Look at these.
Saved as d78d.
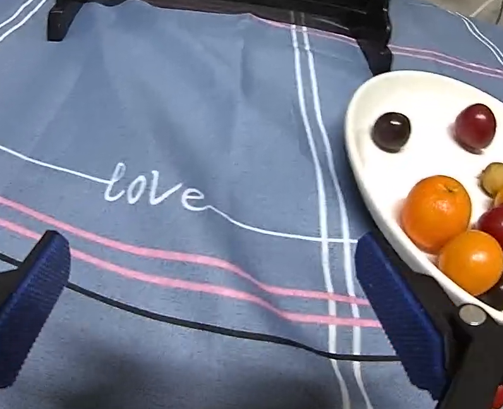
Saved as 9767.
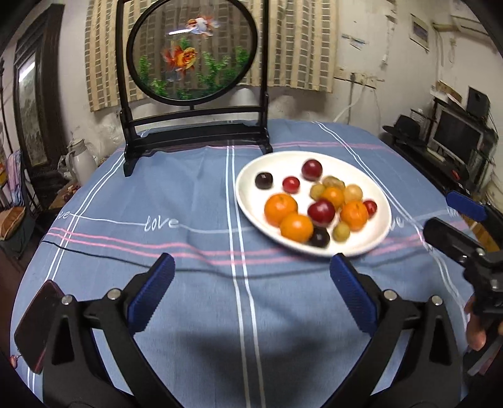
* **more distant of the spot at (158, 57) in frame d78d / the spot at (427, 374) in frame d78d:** The spot at (158, 57) in frame d78d
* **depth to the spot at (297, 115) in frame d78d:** 29.6 cm
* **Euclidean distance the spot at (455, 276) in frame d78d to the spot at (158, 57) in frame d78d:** 28.1 cm
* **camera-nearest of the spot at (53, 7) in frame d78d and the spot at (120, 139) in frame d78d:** The spot at (120, 139) in frame d78d
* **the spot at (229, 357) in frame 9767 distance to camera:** 13.4 cm
